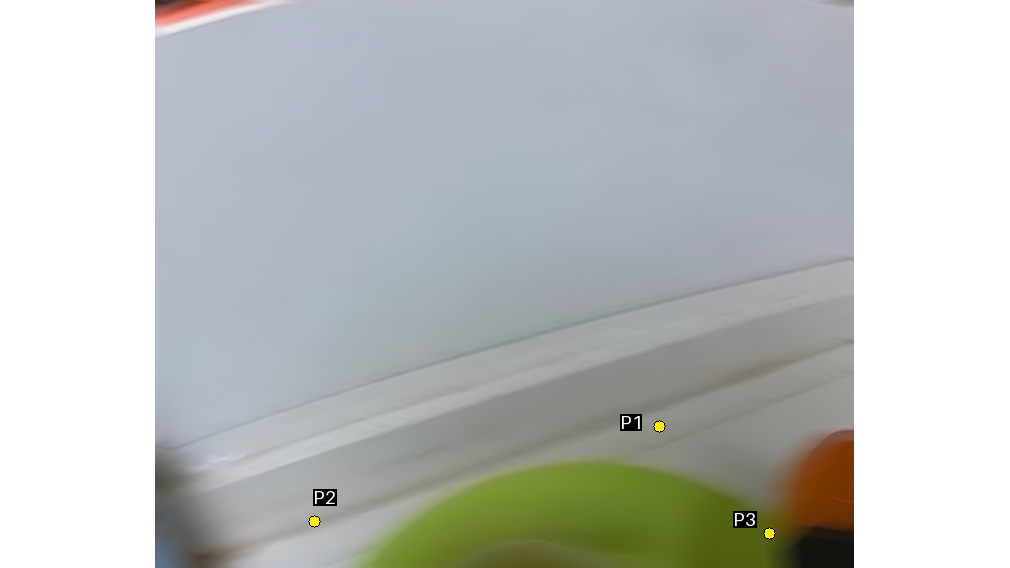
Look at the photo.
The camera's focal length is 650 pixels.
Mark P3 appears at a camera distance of 258 mm.
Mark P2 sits 309 mm from the camera.
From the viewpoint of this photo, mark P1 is 364 mm away.
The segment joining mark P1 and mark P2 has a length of 202 mm.
